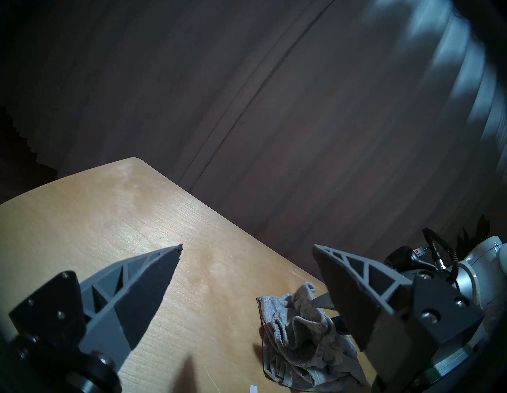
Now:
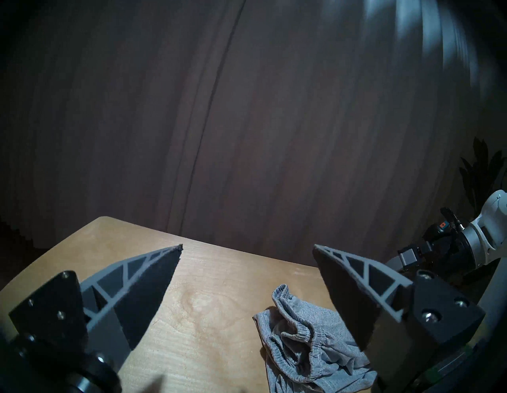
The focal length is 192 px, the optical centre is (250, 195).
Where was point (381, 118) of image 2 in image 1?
[408, 164]
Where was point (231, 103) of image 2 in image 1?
[280, 96]
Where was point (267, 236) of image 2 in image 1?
[264, 231]
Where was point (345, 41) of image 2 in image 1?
[404, 81]
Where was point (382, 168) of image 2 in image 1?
[391, 209]
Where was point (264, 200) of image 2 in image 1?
[274, 197]
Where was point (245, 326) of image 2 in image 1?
[248, 303]
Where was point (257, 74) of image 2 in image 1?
[314, 79]
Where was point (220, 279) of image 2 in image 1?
[232, 255]
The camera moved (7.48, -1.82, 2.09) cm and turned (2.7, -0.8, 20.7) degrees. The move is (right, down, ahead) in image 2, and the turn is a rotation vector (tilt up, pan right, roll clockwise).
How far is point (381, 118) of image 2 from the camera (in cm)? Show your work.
Same point in image 1: (408, 164)
Lens distortion: too large to triangulate
Depth ≈ 94.2 cm
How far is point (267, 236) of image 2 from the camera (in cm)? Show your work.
Same point in image 1: (264, 231)
Lens distortion: small
With the camera's turn undone = (264, 231) rotated by (-2.7, 0.8, -20.7) degrees = (280, 232)
Parallax in x = 280 - 267 = 13 px
Pixels from centre = 280 - 250 = 30 px
Depth = (focal length × move right - pixels from centre × move ahead) / parallax = (192 × 7.48 - 30 × 2.09) / 13 = (1436.16 - 62.7) / 13 = 1373.46 / 13 = 105.7 cm
